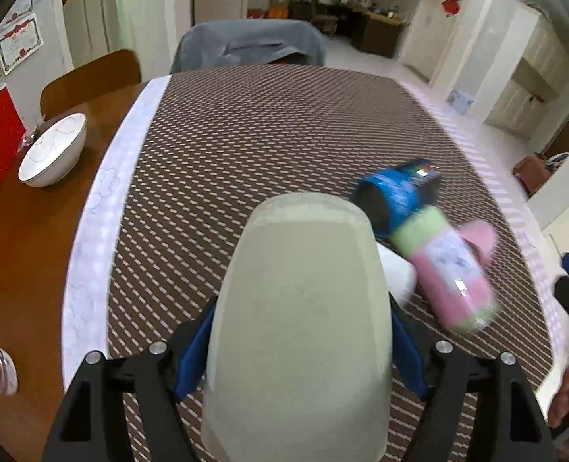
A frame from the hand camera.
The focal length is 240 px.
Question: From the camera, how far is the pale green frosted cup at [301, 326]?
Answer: 6.8 cm

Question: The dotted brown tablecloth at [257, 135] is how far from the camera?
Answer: 35.3 cm

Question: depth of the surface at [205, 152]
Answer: 32.6 cm

